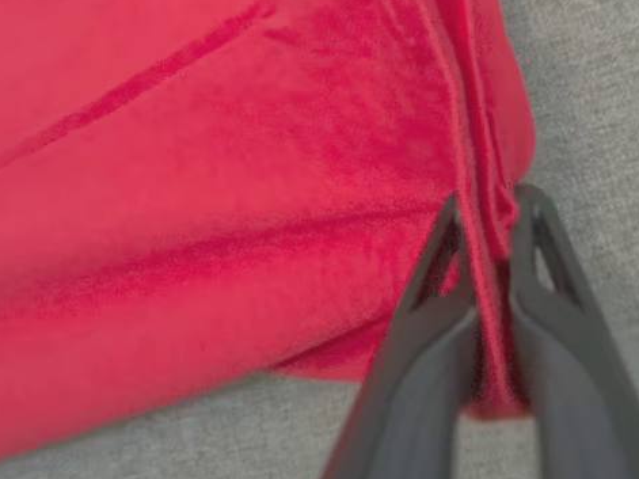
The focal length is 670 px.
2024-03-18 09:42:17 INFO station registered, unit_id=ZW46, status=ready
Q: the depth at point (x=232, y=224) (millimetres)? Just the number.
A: 149
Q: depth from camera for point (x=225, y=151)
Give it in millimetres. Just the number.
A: 150
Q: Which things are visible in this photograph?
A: A piece of fabric, a gray textured surface and the fingers of a gripper are visible.
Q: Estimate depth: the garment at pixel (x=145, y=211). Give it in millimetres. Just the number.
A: 156
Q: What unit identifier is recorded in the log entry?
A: The identifier is ZW46.
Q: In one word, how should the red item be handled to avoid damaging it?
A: Gently
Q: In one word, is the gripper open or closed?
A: Closed
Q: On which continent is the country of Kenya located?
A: Kenya is located on the continent of Africa.
